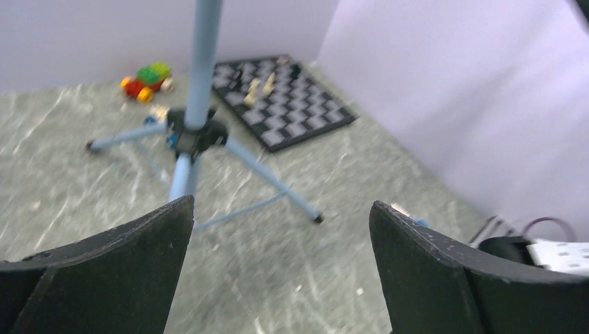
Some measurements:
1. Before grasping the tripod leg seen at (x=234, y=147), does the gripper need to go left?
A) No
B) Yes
B)
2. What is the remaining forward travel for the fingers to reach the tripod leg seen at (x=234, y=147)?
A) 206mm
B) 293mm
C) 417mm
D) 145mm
D)
